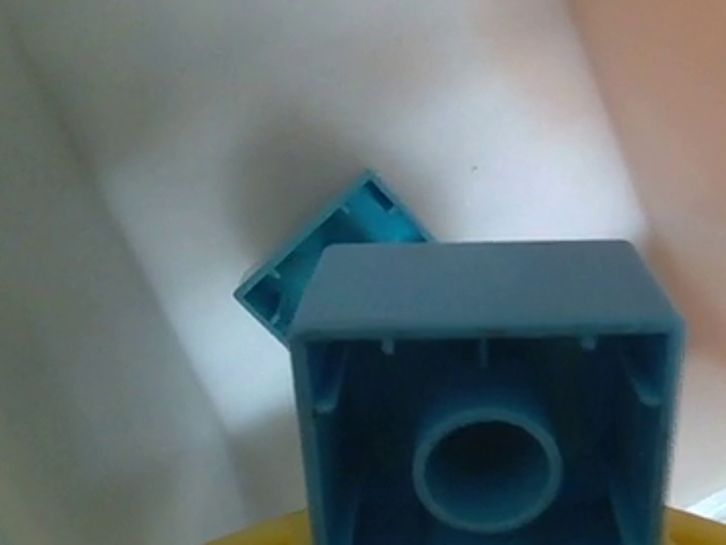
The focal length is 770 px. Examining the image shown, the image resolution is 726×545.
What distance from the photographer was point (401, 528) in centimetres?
7.9

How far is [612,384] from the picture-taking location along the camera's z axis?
0.073m

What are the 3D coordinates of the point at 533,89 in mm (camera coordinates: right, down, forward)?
(34, -37, 151)

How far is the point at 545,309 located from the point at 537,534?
0.084 feet

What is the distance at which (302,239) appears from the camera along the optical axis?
0.486 ft

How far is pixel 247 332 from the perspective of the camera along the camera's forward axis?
6.22 inches

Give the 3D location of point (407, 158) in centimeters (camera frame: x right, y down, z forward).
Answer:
(0.9, -2.3, 15.3)

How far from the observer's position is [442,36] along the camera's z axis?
14.9cm

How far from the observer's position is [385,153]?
0.501ft

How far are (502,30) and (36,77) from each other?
3.39 inches

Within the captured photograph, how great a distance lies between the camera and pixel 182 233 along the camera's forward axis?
0.153m

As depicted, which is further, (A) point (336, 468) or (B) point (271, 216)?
(B) point (271, 216)

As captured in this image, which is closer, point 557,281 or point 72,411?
point 557,281

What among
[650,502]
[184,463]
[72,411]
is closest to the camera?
[650,502]

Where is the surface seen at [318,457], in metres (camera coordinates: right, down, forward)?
(-0.004, 0.016, 0.069)

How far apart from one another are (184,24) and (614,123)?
86 millimetres

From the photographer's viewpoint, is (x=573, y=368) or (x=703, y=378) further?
(x=703, y=378)

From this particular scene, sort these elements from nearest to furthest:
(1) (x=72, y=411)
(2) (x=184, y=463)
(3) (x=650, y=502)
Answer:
(3) (x=650, y=502), (1) (x=72, y=411), (2) (x=184, y=463)

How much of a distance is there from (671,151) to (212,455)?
10.3 centimetres

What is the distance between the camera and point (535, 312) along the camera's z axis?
2.53 inches

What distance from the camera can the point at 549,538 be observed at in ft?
0.248

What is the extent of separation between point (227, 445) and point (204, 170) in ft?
0.180

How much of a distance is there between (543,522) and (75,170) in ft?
0.351
